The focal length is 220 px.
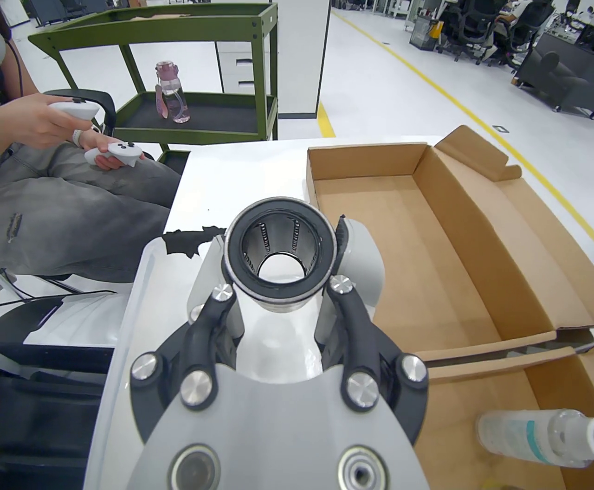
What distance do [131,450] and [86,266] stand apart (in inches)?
17.27

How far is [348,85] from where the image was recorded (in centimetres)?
222.8

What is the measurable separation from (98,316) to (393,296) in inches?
25.44

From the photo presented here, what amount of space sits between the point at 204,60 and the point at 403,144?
3.334m

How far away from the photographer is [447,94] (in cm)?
217.5

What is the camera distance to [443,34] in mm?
3038

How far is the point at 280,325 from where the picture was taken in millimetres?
272

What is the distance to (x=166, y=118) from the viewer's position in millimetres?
954

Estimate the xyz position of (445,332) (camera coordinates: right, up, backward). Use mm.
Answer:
(186, -118, -256)

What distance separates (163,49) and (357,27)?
11.438 ft

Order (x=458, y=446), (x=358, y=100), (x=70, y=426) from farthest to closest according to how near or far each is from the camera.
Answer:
(x=358, y=100) → (x=70, y=426) → (x=458, y=446)

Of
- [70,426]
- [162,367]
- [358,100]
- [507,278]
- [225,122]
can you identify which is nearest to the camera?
[162,367]

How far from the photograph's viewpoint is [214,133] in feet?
2.569

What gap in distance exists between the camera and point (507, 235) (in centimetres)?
26.7

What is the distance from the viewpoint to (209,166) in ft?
1.503

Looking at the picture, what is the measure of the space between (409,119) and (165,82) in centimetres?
180.5

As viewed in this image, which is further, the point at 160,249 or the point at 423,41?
the point at 423,41

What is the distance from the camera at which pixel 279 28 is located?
4.650ft

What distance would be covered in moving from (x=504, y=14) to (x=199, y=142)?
14.930ft

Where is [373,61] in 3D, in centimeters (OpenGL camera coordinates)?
(105.0, 219.9, -270.7)

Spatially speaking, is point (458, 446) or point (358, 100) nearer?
point (458, 446)

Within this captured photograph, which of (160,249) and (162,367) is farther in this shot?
(160,249)

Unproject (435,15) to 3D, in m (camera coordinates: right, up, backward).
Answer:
(2.195, 3.335, -3.027)
